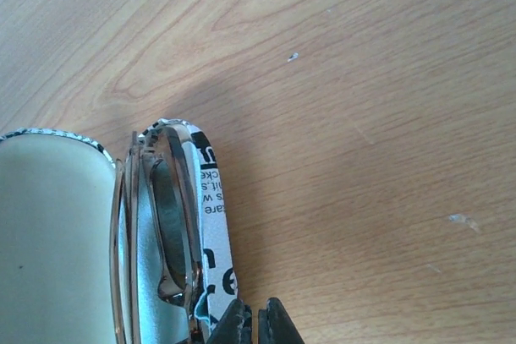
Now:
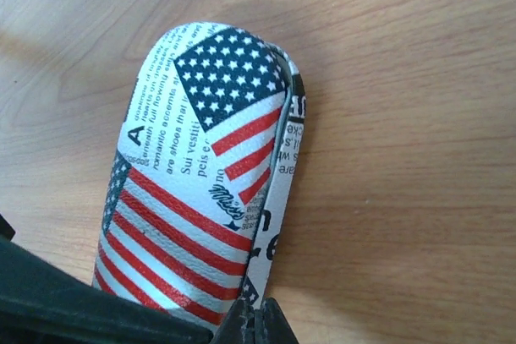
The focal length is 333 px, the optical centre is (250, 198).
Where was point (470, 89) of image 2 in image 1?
[252, 150]
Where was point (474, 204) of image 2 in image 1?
[270, 219]
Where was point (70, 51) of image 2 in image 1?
out of view
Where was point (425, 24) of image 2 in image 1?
[221, 114]
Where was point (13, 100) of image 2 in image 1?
out of view
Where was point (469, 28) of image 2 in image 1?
[243, 115]
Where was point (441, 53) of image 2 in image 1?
[232, 131]
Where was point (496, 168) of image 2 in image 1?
[275, 195]
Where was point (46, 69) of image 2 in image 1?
out of view
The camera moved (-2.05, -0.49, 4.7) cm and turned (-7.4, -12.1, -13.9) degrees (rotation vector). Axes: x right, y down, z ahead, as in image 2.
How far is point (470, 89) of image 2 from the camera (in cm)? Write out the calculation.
In image 1: (252, 150)
Lens distortion: small
Corrected for the turn = (252, 150) rotated by (7.4, 12.1, 13.9) degrees = (342, 114)
Disparity in x = 342 - 470 = -128 px
Pixels from centre = 342 - 250 = 92 px
Depth = (focal length * move right - pixels from centre * move ahead) / disparity = (333 * (-2.05) - 92 * 4.7) / (-128) = (-682.65 - 432.4) / (-128) = -1115.05 / (-128) = 8.7 cm
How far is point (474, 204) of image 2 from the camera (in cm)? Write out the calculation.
In image 1: (270, 219)
Lens distortion: small
Corrected for the turn = (270, 219) rotated by (7.4, 12.1, 13.9) degrees = (341, 189)
Disparity in x = 341 - 474 = -133 px
Pixels from centre = 341 - 250 = 91 px
Depth = (focal length * move right - pixels from centre * move ahead) / disparity = (333 * (-2.05) - 91 * 4.7) / (-133) = (-682.65 - 427.7) / (-133) = -1110.35 / (-133) = 8.3 cm
